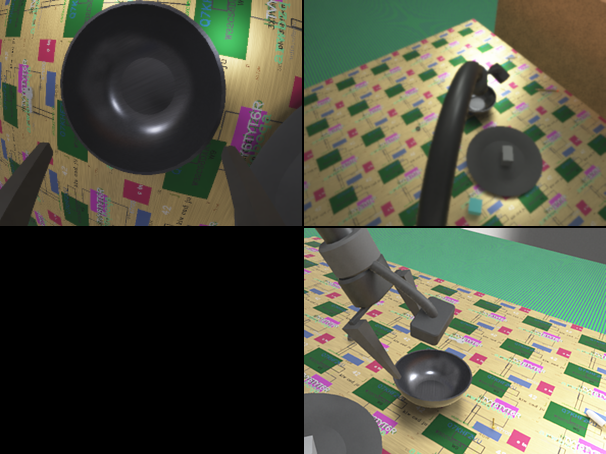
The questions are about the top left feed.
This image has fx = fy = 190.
The key near (29, 97) — depth? 9 inches
Estimate the real-world distance between the key near (29, 97) and the bowl near (143, 88). 7 inches
Need the closer of pixel (145, 183) and the bowl near (143, 88) to the camera. the bowl near (143, 88)
Judging by depth only, is pixel (138, 99) nearer to the viewer than pixel (223, 48)? no
